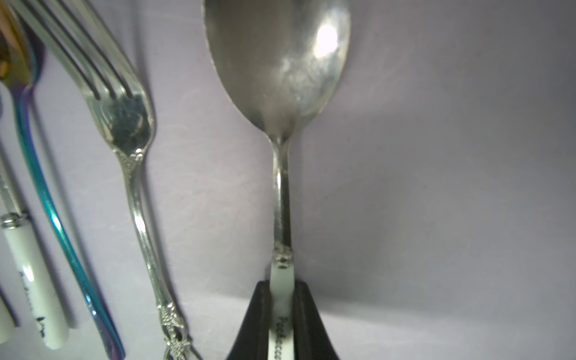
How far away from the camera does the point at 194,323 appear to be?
11.4 cm

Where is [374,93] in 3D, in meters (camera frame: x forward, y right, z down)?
(0.067, 0.030, -0.026)

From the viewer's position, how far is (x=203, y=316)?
0.365 ft

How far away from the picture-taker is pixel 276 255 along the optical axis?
0.083 meters

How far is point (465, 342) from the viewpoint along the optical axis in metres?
0.092

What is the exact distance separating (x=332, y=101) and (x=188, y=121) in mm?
54

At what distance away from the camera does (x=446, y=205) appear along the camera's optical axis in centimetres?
7.4

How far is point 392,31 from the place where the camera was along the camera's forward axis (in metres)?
0.061

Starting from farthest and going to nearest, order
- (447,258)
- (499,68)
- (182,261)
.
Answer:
1. (182,261)
2. (447,258)
3. (499,68)

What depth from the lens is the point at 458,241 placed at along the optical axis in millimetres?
78

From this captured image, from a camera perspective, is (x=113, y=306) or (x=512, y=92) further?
(x=113, y=306)

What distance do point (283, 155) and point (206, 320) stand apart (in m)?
0.100

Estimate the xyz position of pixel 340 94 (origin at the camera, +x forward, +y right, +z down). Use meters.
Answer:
(0.068, 0.019, -0.026)

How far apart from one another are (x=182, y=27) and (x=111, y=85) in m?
0.036

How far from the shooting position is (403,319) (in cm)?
9.3

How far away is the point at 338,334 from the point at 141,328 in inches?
4.57

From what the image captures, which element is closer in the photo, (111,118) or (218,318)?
(111,118)
